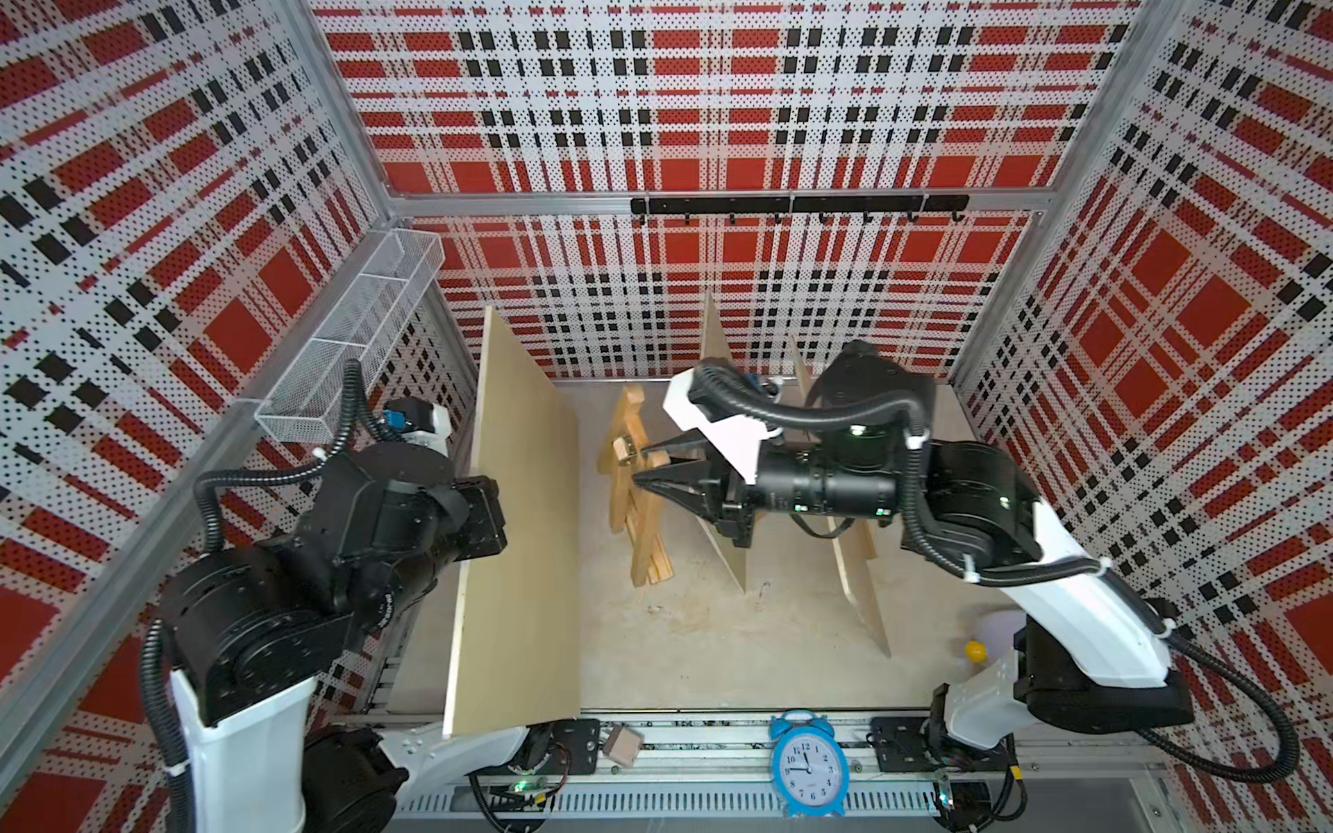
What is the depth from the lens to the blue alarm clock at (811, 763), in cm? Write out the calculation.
Actual size: about 10.1 cm
Opposite edges: (775, 766), (847, 760)
Apparent size = sqrt((847 - 775)^2 + (766 - 760)^2) = 72 px
Focal length: about 510 px
Distance from the camera = focal length * actual size / apparent size = 510 * 10.1 / 72 = 71.5 cm
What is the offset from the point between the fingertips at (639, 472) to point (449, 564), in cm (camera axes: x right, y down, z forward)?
-15.8, 7.7, -1.2
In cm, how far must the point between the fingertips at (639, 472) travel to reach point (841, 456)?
17.9
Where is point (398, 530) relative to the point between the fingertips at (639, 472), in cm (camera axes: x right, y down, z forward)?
-14.2, 2.8, -11.2
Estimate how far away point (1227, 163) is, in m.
0.638
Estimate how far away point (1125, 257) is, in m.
0.790
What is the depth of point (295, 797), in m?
0.362
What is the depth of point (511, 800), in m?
0.730
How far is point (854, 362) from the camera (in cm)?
33.4
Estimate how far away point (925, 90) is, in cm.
79.3
